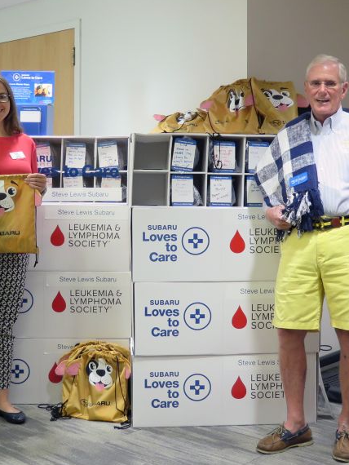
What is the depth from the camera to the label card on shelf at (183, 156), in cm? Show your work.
Opposite edges: (184, 136), (184, 172)
Actual size parallel to the image plane ≈ 16.3 cm
Size in the image = 172 − 136 = 36 px
Focal length ≈ 710 px
Depth = focal length × actual size ÷ size in the image = 710 × 16.3 ÷ 36 = 321.5 cm
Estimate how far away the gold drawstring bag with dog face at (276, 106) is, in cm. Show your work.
Opposite edges: (272, 80), (272, 134)
Actual size parallel to the image plane ≈ 28.6 cm
Size in the image = 134 − 80 = 54 px
Depth = focal length × actual size ÷ size in the image = 710 × 28.6 ÷ 54 = 376.0 cm
